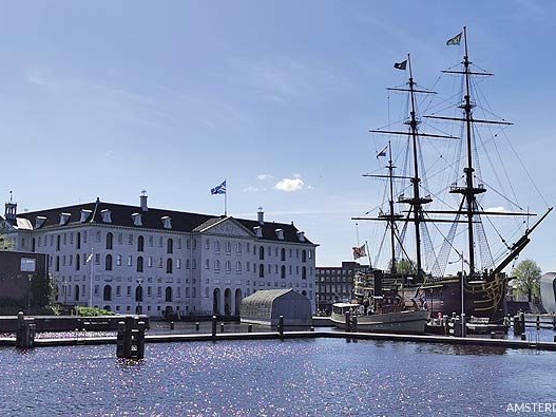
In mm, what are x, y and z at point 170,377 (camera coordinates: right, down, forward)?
(-5016, 7868, 34667)

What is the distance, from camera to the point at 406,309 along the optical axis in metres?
78.4

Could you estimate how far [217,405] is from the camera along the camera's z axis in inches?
1088

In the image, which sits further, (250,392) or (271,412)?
(250,392)

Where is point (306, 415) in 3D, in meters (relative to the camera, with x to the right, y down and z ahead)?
(0.99, 7.20, 25.93)

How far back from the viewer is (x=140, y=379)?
3369cm

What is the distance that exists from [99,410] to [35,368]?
1168cm

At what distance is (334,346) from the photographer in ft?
176

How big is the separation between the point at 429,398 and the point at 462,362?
1351 cm

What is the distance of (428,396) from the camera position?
97.9 feet

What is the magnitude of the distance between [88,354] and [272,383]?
15.4 metres

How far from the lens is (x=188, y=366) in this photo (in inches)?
1541

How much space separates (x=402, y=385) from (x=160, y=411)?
462 inches

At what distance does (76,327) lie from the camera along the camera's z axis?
229 ft

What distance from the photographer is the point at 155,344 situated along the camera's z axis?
169 ft

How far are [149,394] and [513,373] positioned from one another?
61.4ft

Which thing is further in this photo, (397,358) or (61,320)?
(61,320)

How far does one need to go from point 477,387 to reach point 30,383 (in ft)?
62.8

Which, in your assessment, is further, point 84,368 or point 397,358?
point 397,358

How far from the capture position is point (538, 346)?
49687 mm

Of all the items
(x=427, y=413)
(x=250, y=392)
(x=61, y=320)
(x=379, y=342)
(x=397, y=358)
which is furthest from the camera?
(x=61, y=320)

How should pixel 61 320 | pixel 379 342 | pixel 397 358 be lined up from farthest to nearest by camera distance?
pixel 61 320, pixel 379 342, pixel 397 358

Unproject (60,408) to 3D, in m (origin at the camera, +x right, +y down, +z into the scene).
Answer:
(-7.71, 7.07, 26.34)
